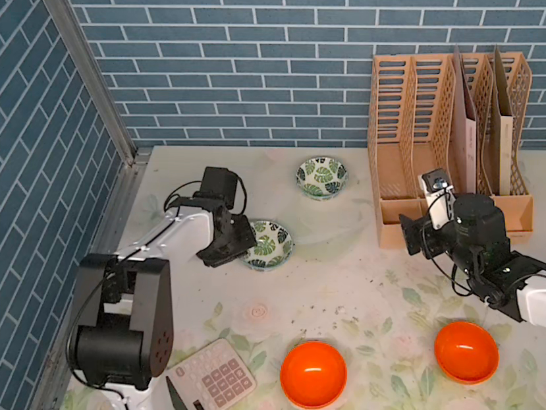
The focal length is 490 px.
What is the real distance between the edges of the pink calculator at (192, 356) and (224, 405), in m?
0.105
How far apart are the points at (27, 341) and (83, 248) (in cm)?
24.1
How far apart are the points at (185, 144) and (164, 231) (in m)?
0.696
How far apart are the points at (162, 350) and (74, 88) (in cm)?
74.7
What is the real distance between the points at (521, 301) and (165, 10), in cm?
85.0
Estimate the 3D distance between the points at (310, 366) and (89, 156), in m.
0.695
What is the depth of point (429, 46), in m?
1.043
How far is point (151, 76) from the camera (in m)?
1.100
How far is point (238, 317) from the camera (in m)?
0.949
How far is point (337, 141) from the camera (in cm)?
125.9
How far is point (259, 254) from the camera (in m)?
1.023
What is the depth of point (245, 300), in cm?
97.0
